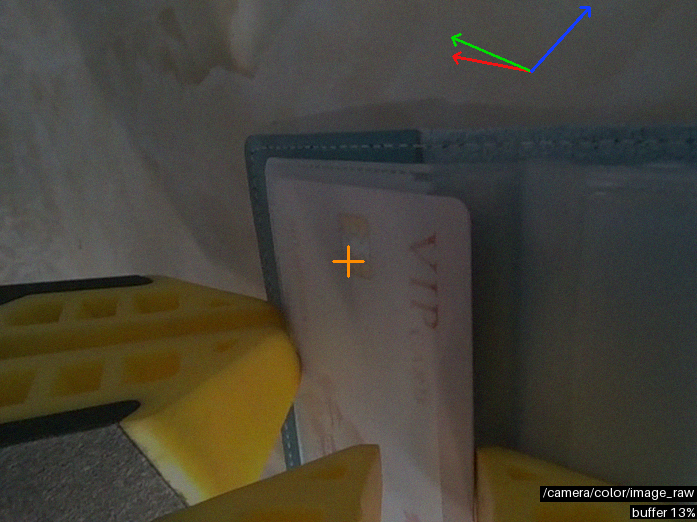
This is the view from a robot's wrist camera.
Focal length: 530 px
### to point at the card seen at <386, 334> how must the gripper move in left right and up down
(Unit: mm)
Left by 7 millimeters, then up by 22 millimeters

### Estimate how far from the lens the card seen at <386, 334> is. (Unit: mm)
93 millimeters

